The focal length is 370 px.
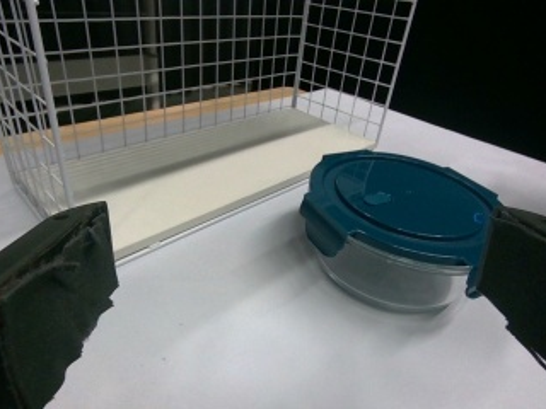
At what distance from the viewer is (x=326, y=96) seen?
70.5cm

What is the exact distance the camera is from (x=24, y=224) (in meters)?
0.303

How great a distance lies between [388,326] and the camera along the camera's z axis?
25.9 cm

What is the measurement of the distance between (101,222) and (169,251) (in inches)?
8.83

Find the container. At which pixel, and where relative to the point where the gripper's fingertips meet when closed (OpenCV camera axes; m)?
[398, 225], offset (0.076, 0.006, 0.131)

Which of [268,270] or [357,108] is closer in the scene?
[268,270]

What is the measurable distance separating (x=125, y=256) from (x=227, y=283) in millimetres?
81

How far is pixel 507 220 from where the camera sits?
8.2cm

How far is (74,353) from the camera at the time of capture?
0.070 meters

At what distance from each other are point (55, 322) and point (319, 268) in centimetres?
25.2

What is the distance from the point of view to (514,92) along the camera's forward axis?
68.7 cm

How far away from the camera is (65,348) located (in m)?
0.068

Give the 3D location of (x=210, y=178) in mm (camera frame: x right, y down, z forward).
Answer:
(-64, -27, 375)

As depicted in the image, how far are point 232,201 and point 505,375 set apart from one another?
0.241 meters

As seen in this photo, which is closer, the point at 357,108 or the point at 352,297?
the point at 352,297

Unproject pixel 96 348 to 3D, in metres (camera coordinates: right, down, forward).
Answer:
(-0.105, 0.086, 0.216)

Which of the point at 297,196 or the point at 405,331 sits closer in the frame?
the point at 405,331

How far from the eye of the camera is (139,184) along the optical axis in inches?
13.69
